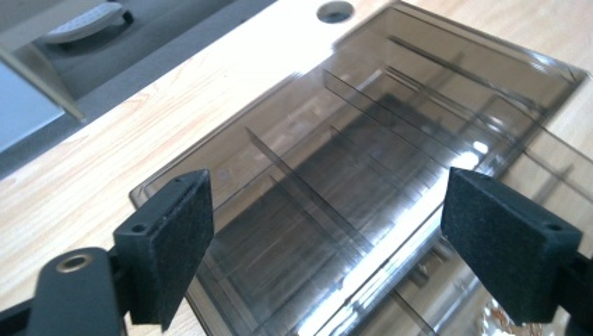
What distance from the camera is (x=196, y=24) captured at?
55.56 inches

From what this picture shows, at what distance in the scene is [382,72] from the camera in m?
0.274

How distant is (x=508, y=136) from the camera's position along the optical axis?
0.725ft

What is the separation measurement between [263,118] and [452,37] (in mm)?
139

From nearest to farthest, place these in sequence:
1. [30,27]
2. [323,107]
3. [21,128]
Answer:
[323,107] < [30,27] < [21,128]

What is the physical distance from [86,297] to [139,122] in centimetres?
33.4

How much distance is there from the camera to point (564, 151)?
253mm

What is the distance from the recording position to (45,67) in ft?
4.127

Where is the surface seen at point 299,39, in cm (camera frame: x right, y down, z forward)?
(0.4, -16.1, 38.0)

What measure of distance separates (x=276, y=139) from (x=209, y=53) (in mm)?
221

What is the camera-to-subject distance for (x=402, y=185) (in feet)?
0.838

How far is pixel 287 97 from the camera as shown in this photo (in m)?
0.211

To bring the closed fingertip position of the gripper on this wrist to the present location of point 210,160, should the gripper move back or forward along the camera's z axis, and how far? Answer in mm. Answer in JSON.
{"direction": "forward", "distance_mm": 83}

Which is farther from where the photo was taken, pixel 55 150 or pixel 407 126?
pixel 55 150

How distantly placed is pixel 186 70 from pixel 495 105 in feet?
1.091

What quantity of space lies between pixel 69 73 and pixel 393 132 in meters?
1.618

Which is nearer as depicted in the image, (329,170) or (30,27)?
(329,170)

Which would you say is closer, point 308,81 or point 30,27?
point 308,81

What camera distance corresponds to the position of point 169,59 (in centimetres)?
130.6

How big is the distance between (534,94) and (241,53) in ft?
1.007

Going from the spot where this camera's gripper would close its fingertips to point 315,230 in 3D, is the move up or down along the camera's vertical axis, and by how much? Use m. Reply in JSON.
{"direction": "down", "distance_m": 0.043}

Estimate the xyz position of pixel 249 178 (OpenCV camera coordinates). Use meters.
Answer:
(-0.039, 0.009, 0.251)

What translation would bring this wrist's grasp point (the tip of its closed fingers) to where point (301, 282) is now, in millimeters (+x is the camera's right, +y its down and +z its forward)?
(-6, 78, 114)

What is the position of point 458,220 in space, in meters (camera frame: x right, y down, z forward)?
(0.049, 0.016, 0.091)

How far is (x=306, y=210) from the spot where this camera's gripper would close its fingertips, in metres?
0.144

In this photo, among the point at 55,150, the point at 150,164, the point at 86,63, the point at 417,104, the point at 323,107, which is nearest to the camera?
the point at 323,107

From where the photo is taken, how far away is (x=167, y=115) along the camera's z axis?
0.342 m
